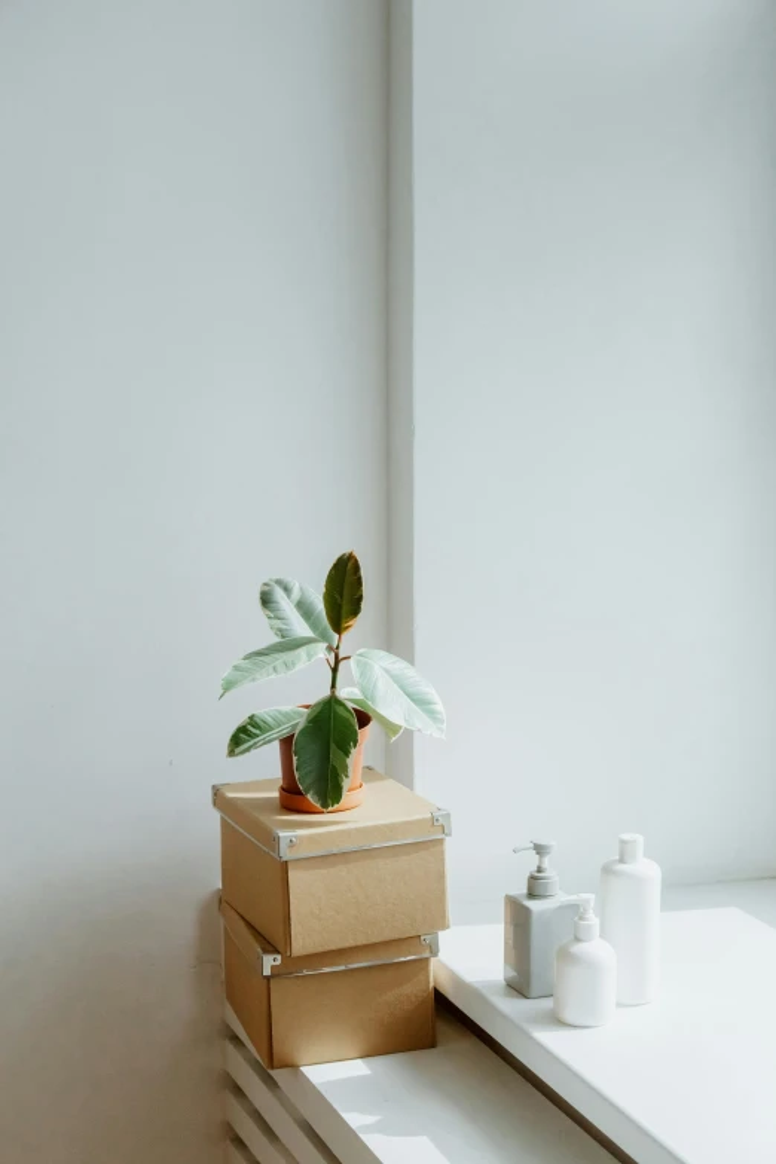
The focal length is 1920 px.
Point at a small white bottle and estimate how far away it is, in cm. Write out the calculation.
Pixel: (632, 919)
Opposite edges: (628, 833), (638, 1005)
Size in pixels = sqrt((638 - 628)^2 + (1005 - 833)^2) = 172 px
Actual size: about 19.0 cm
Depth = focal length * actual size / size in pixels = 1920 * 19.0 / 172 = 212.1 cm
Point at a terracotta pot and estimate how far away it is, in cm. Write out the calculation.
Pixel: (292, 784)
Opposite edges: (280, 800), (370, 723)
Size in pixels = sqrt((370 - 280)^2 + (800 - 723)^2) = 118 px
Actual size: about 13.7 cm
Depth = focal length * actual size / size in pixels = 1920 * 13.7 / 118 = 222.9 cm
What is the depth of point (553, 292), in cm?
247.7
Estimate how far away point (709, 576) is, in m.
2.593
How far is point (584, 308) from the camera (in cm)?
249.4
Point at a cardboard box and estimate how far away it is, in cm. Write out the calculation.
Pixel: (335, 867)
Opposite edges: (222, 858), (445, 876)
Size in pixels = sqrt((445 - 222)^2 + (876 - 858)^2) = 224 px
Actual size: about 25.0 cm
Depth = focal length * actual size / size in pixels = 1920 * 25.0 / 224 = 214.3 cm
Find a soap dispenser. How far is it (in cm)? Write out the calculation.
Pixel: (535, 926)
Opposite edges: (528, 998), (544, 842)
Size in pixels = sqrt((544 - 528)^2 + (998 - 842)^2) = 157 px
Actual size: about 17.5 cm
Depth = focal length * actual size / size in pixels = 1920 * 17.5 / 157 = 214.0 cm
